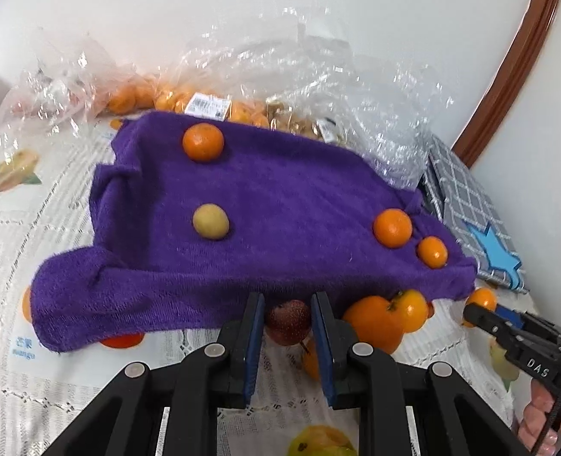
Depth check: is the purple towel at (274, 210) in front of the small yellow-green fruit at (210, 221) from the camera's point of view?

nope

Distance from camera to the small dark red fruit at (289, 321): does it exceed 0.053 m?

yep

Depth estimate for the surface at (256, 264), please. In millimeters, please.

It's about 182 mm away.

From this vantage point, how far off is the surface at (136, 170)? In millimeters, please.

Roughly 164 mm from the viewpoint.

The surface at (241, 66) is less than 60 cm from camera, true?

yep

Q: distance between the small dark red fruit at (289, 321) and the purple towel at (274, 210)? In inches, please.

The distance is about 5.0 in.

